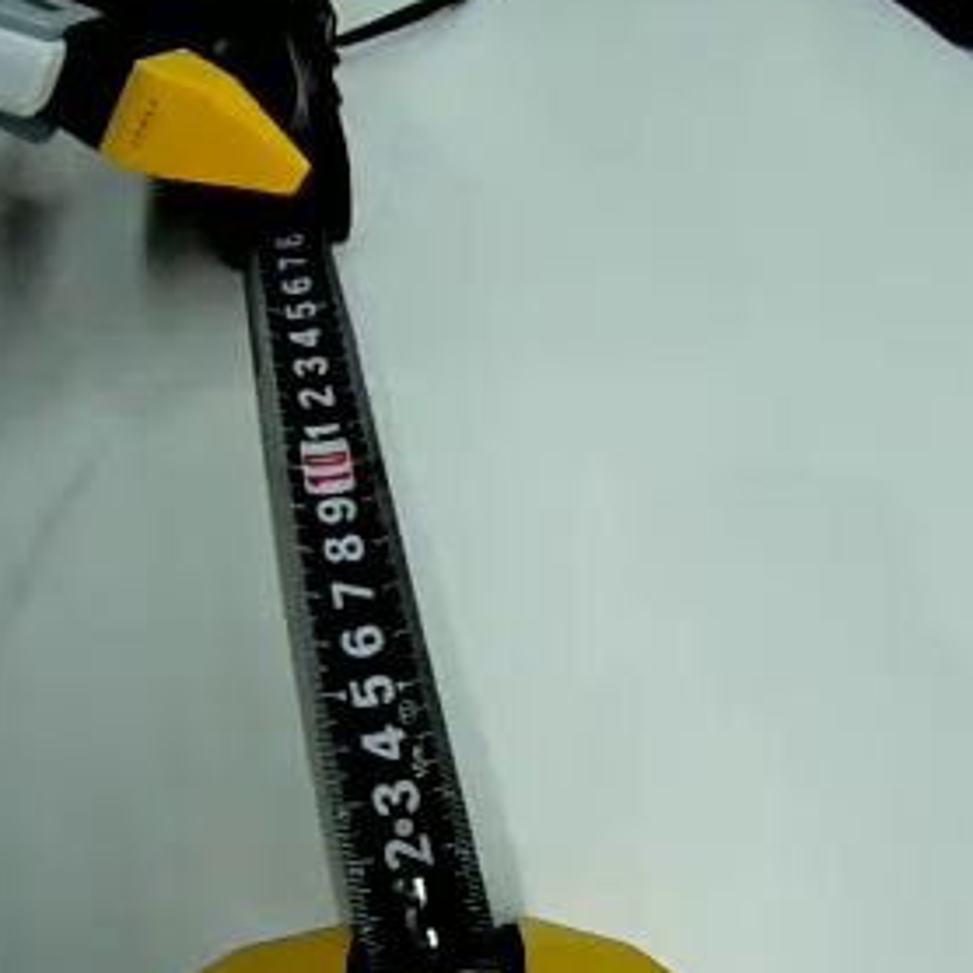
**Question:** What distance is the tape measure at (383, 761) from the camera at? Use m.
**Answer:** 0.119 metres

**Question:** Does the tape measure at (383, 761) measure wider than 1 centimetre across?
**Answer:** yes

